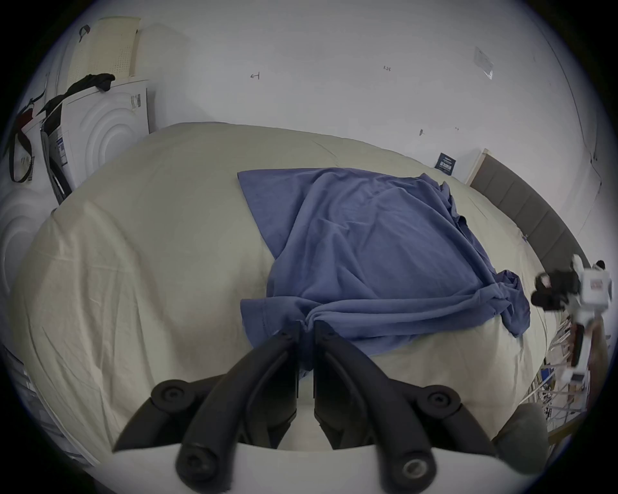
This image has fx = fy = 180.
**camera to pixel (271, 243) longer than camera to pixel (362, 130)? Return a boolean.**
False

**How far back from pixel (434, 311) is pixel (395, 137) along the optical axis?**
Approx. 0.701 m

**For pixel (362, 128) and pixel (412, 307), which is farther from the camera?**
Pixel (362, 128)

**Tell me the distance from the viewpoint to pixel (457, 161).**
Approx. 0.943 m

**Judging from the image, how far is pixel (412, 307) from pixel (362, 130)?**
Approx. 0.999 m

